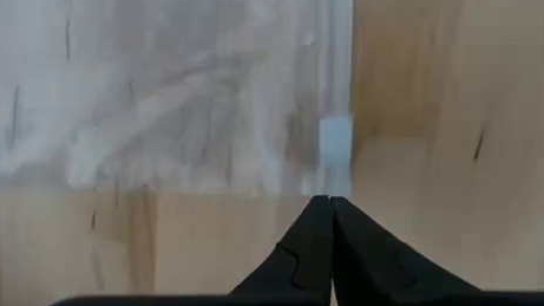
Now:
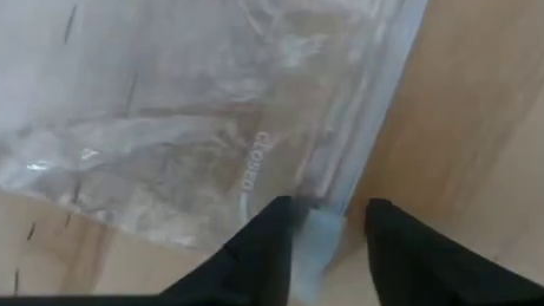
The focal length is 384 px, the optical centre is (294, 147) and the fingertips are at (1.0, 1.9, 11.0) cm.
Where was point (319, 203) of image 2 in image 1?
[324, 114]
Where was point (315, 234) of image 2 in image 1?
[330, 138]
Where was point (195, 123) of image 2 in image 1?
[197, 81]
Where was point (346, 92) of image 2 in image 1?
[313, 0]
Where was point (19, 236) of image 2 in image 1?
[84, 227]
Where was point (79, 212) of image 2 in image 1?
[133, 186]
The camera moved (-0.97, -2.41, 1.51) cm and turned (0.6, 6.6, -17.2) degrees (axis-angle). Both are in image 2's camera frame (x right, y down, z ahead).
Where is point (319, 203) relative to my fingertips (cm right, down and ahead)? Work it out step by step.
Same point in image 1: (324, 114)
Lens distortion: small
Corrected for the turn = (324, 114) rotated by (-0.6, -6.6, 17.2) degrees = (288, 122)
Shift in y = 122 - 203 = -81 px
Pixels from centre = 122 - 147 = -25 px
Depth = (focal length × move down - pixels from centre × move ahead) / shift = (384 × (-2.41) - (-25) × 1.51) / (-81) = (-925.44 - (-37.75)) / (-81) = -887.69 / (-81) = 11.0 cm
Right of the camera = (x - centre x) × depth / focal length = (319 - 294) × 11.0 / 384 = 0.7 cm
Down from the camera = (y - centre y) × depth / focal length = (203 - 147) × 11.0 / 384 = 1.6 cm
Offset = (right, down, depth) - fingertips = (0.7, 1.6, 11.0) - (1.0, 1.9, 11.0) = (-0.3, -0.3, 0.0) cm
Between the fingers? yes
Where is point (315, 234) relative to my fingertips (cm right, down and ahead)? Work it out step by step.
Same point in image 1: (330, 138)
Lens distortion: small
Corrected for the turn = (330, 138) rotated by (-0.6, -6.6, 17.2) degrees = (287, 146)
Shift in y = 146 - 234 = -88 px
Pixels from centre = 146 - 147 = -1 px
Depth = (focal length × move down - pixels from centre × move ahead) / shift = (384 × (-2.41) - (-1) × 1.51) / (-88) = (-925.44 - (-1.51)) / (-88) = -923.93 / (-88) = 10.5 cm
Right of the camera = (x - centre x) × depth / focal length = (315 - 294) × 10.5 / 384 = 0.6 cm
Down from the camera = (y - centre y) × depth / focal length = (234 - 147) × 10.5 / 384 = 2.4 cm
Offset = (right, down, depth) - fingertips = (0.6, 2.4, 10.5) - (1.0, 1.9, 11.0) = (-0.4, 0.5, -0.5) cm
Between the fingers? yes
